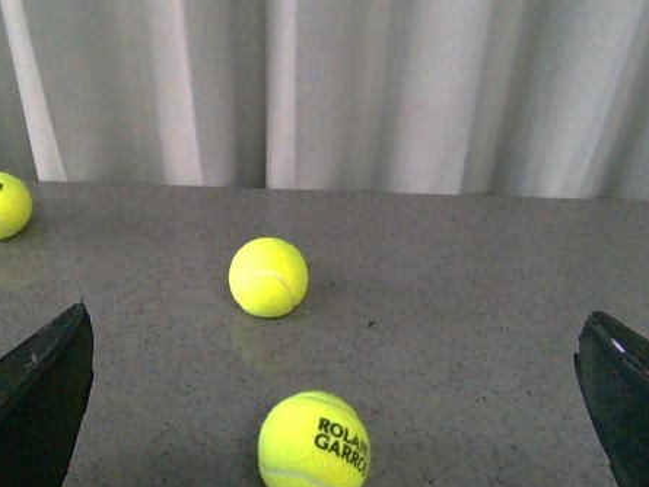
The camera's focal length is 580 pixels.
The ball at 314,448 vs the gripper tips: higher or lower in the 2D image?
lower

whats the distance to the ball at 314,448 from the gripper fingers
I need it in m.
0.260 meters

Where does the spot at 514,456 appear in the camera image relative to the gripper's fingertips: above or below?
below

